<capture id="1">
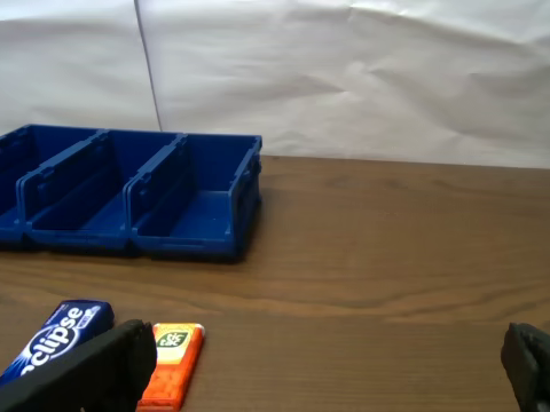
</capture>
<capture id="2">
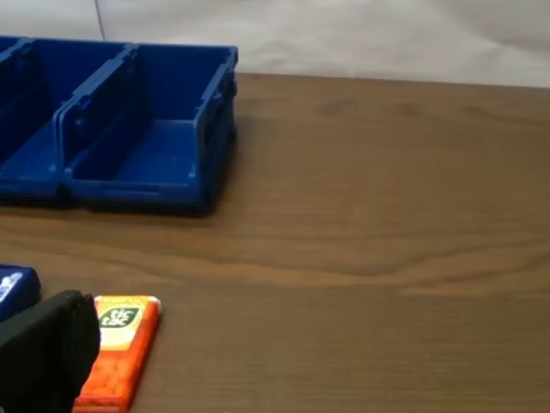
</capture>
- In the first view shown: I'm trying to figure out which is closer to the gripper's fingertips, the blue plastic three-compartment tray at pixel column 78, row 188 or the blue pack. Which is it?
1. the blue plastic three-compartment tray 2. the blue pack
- 2
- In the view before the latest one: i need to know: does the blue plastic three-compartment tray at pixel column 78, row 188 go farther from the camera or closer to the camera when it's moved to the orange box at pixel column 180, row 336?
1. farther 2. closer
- 2
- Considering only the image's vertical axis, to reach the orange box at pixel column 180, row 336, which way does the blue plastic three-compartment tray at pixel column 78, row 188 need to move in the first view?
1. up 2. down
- 2
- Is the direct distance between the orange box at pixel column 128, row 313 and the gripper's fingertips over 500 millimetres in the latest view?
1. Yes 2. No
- 2
